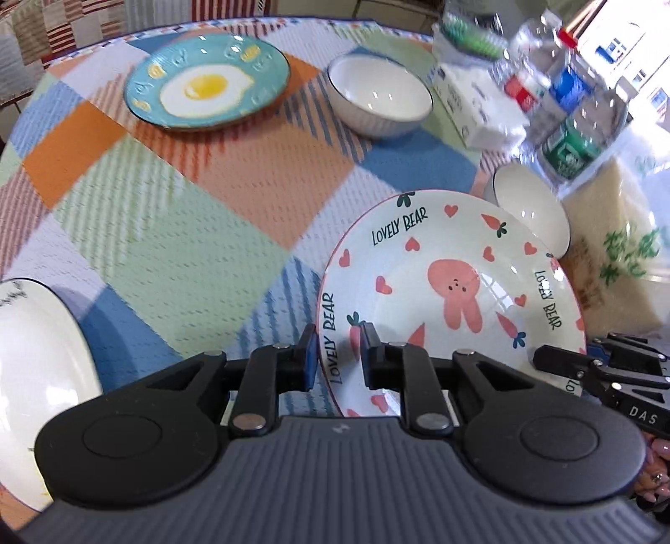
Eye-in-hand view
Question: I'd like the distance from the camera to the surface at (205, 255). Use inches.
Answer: 10 in

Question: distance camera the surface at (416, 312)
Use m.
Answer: 0.19 m

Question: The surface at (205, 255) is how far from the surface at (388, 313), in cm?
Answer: 16 cm

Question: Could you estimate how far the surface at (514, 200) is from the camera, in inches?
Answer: 12 in

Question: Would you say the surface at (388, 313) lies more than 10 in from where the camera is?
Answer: no

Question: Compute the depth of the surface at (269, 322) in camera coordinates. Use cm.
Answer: 24 cm

